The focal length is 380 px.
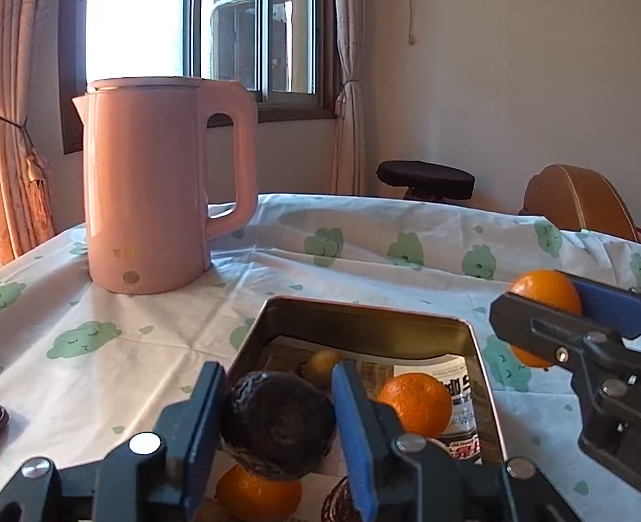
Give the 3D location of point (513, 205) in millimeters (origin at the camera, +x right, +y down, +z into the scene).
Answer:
(1364, -397, 2361)

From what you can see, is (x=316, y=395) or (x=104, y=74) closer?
(x=316, y=395)

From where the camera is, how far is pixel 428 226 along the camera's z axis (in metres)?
0.446

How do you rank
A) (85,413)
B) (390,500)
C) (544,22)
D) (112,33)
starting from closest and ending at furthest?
1. (390,500)
2. (85,413)
3. (112,33)
4. (544,22)

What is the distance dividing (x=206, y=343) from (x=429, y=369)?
0.572 feet

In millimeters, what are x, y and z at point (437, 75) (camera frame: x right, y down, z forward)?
(833, -1268, 2262)

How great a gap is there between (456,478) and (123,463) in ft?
0.225

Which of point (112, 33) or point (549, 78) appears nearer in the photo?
point (112, 33)

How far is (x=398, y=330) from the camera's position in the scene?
0.268 m

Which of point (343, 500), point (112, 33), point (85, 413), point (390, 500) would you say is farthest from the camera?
point (112, 33)

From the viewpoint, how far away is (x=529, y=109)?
81.91 inches

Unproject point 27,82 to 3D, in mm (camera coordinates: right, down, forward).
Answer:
(-657, -429, 589)

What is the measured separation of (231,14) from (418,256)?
64.16 inches

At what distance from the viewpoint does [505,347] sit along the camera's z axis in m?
0.300

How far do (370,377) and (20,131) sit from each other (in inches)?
35.08

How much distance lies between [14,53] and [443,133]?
2.455m

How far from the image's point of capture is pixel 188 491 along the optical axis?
2.42 inches

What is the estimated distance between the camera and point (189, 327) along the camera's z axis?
29.8 centimetres

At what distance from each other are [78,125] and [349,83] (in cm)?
177.5

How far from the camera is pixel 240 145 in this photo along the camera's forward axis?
1.197 ft

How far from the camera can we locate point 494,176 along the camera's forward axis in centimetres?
235.5

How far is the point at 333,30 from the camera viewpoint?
6.826ft

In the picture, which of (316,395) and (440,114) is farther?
(440,114)
